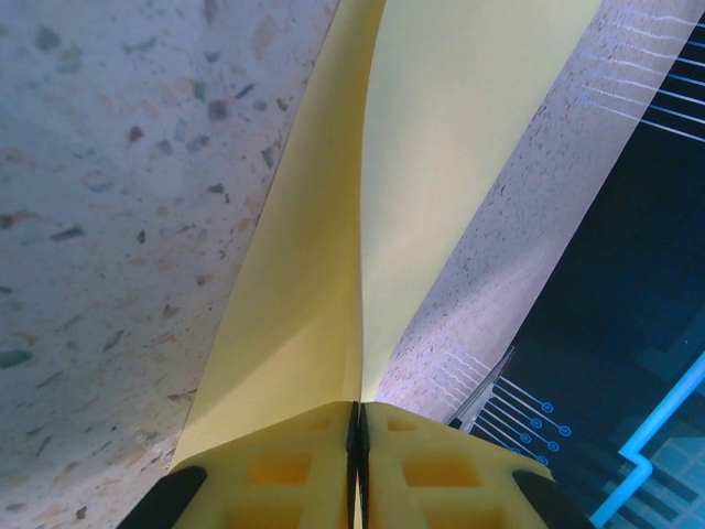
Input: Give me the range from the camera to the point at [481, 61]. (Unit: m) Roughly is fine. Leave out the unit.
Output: 0.11
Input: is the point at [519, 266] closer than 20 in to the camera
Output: Yes
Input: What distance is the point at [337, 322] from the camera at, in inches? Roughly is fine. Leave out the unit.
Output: 5
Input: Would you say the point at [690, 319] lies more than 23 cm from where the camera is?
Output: Yes
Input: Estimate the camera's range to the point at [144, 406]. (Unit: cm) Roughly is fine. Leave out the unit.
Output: 8
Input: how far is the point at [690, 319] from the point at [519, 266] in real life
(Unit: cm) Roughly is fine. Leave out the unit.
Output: 39
